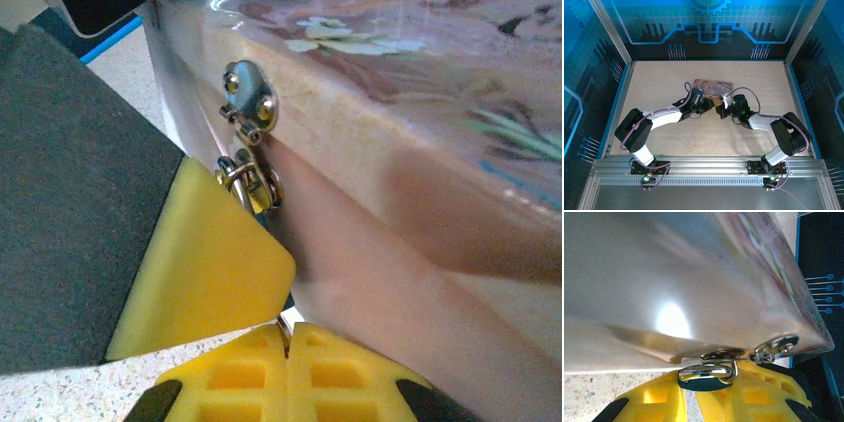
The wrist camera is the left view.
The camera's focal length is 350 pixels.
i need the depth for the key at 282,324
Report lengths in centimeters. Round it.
9 centimeters
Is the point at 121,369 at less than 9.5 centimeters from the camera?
no
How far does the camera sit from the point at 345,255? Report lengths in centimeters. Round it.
7 centimeters
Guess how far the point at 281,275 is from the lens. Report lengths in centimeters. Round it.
8 centimeters
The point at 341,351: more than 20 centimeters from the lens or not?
no
